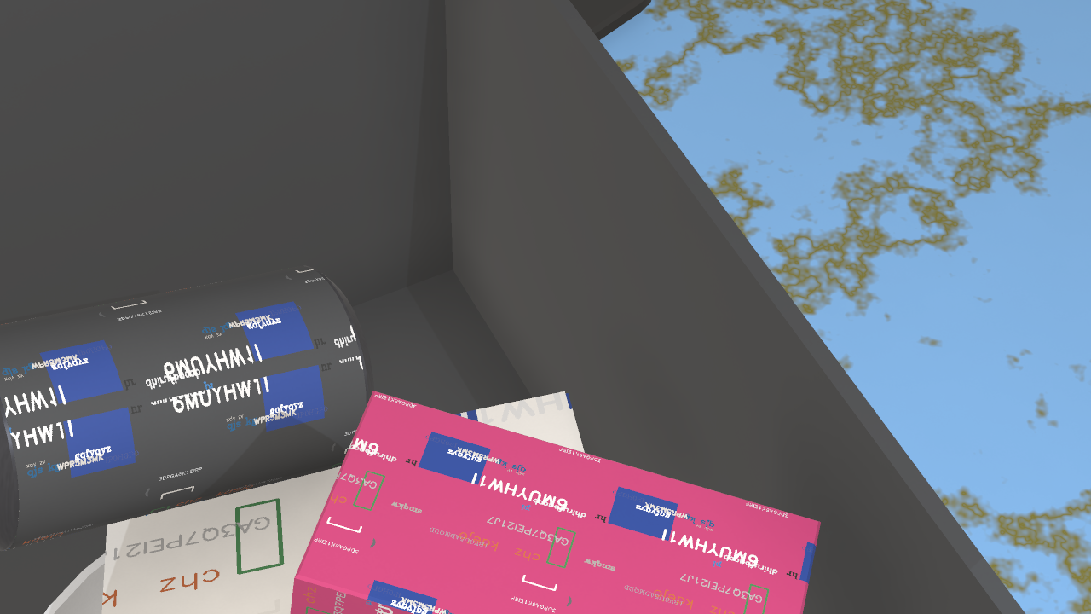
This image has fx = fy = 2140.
How far away from the viewer does the spot at pixel 459,31 sit? roughly 76.4 centimetres
Taking 40 centimetres as the threshold, is the spot at pixel 18,583 beyond it from the camera? yes
How far from the camera would you say the spot at pixel 211,540 is? roughly 67.5 centimetres
Is the spot at pixel 607,591 nearer than 27 centimetres to the camera or not? no
What depth would a depth sensor at the camera report for the spot at pixel 607,12? roughly 97.2 centimetres
Work out how far the spot at pixel 1045,423 is from the camera's viewpoint. roughly 84.1 centimetres
